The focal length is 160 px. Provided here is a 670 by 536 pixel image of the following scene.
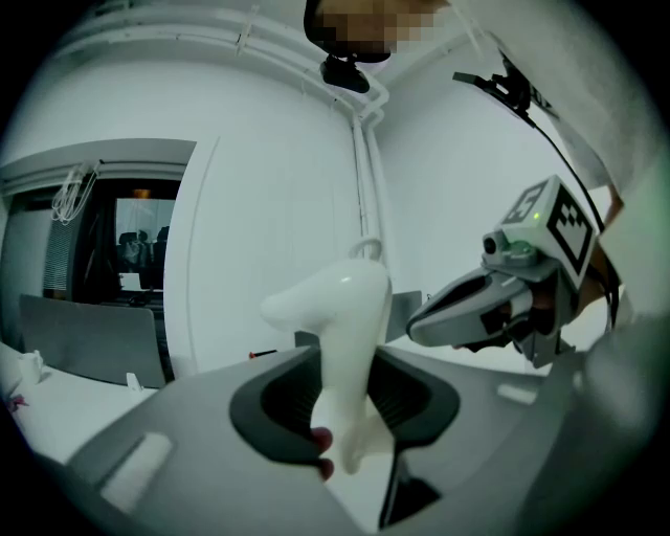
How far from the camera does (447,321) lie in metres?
0.094

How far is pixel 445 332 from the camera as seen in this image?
9.5 centimetres

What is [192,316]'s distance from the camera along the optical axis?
0.394 m
